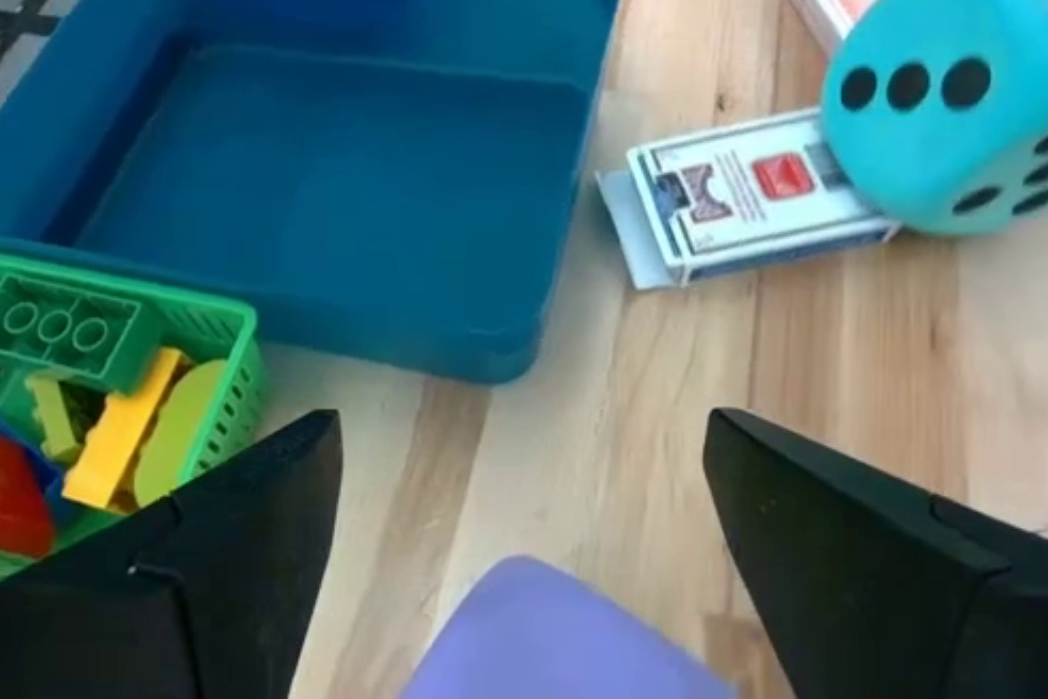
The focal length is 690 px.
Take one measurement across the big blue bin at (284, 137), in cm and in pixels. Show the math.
Real size ~ 25.4 cm
Edges: (40, 59), (576, 180)
Size in the image = sqrt((576 - 40)**2 + (180 - 59)**2) = 549 px
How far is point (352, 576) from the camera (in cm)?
25.6
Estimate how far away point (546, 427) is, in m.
0.273
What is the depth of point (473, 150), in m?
0.341
